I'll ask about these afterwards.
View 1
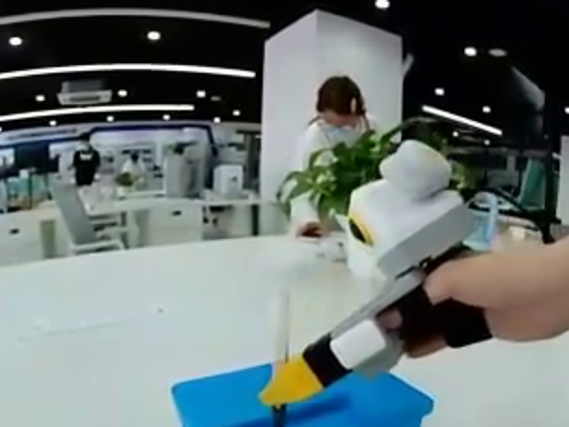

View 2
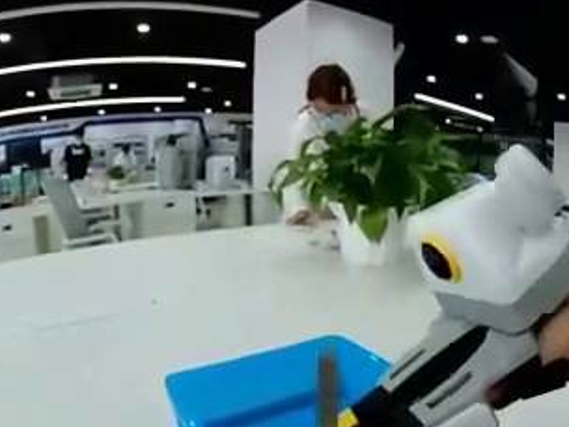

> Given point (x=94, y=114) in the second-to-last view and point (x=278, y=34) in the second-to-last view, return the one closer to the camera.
Point (x=278, y=34) in the second-to-last view.
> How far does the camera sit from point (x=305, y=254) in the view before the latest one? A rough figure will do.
1.0 m.
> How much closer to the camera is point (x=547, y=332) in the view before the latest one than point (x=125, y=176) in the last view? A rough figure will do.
4.5 m.
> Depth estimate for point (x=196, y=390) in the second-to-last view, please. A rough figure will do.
0.3 m.
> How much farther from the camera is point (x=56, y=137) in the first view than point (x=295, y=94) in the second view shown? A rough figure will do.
1.3 m.
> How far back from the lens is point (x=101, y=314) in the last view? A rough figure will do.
0.5 m.
